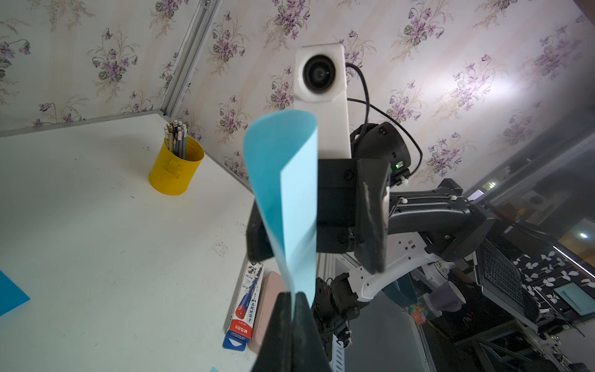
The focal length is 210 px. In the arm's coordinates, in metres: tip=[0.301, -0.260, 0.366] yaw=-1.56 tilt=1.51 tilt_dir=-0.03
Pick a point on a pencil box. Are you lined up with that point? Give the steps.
Pencil box: pixel (238, 335)
Going straight down, the gripper lands: below the image
Gap right in the image ≈ 0.123 m
Gap up in the image ≈ 0.148 m
Image right, in the arm's axes = (cos(yaw), sin(yaw)) = (cos(-1.56), sin(-1.56)) = (0.011, -1.000)
Image up, in the arm's axes = (-sin(yaw), cos(yaw)) = (1.000, 0.011)
Move = gap right × image right + gap up × image up = 0.123 × (0.011, -1.000) + 0.148 × (1.000, 0.011) = (0.149, -0.121) m
Target = tip + move = (0.301, -0.260) + (0.149, -0.121) = (0.450, -0.381) m
Length of the move = √(0.149² + (-0.121)²) = 0.192 m
Lined up (within 0.02 m)? 0.192 ≥ 0.02, so no
